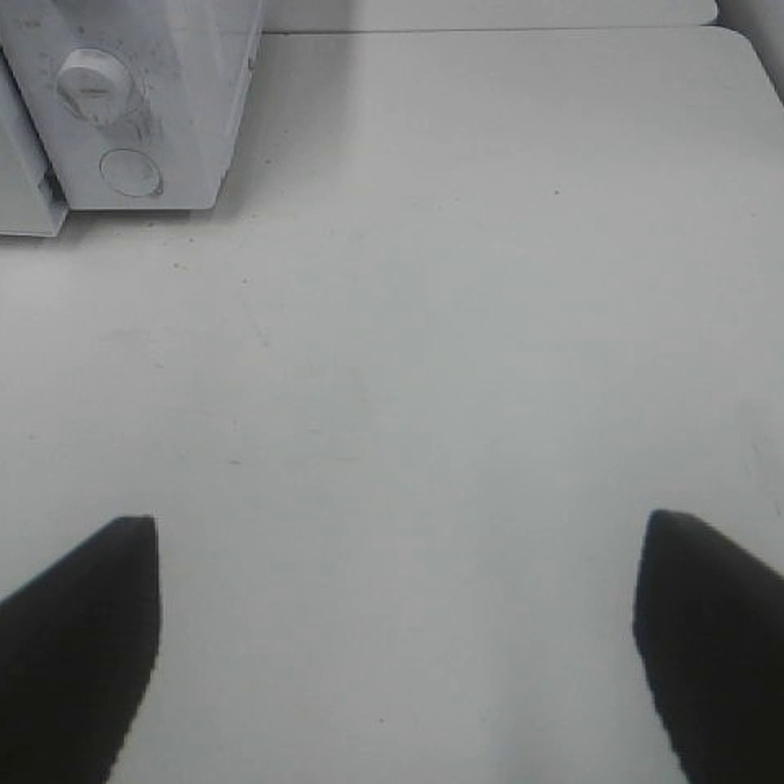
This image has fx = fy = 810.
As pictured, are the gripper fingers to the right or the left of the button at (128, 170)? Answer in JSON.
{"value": "right"}
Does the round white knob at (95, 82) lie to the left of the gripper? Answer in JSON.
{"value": true}
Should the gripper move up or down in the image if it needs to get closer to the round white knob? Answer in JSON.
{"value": "up"}
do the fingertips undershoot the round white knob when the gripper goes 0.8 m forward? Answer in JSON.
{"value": false}
